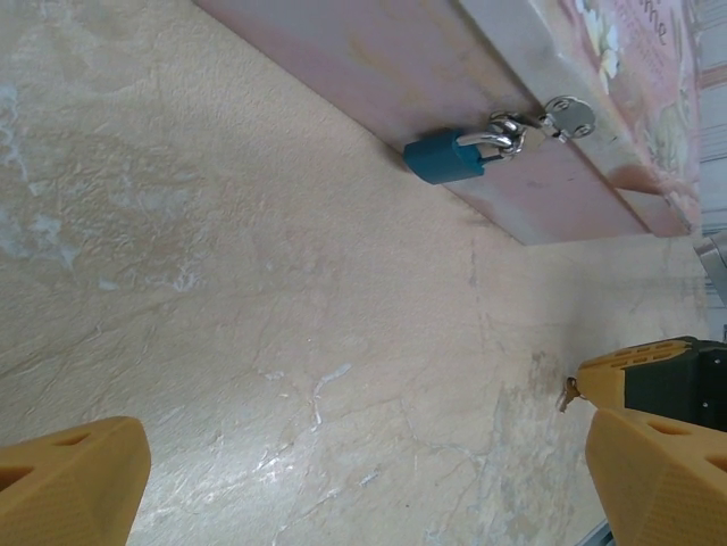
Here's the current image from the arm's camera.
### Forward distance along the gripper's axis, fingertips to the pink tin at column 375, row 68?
0.095 meters.

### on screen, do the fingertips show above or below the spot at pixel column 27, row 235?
Below.

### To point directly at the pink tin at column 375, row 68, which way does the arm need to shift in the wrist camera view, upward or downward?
Up.

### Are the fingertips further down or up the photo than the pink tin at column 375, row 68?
Down.

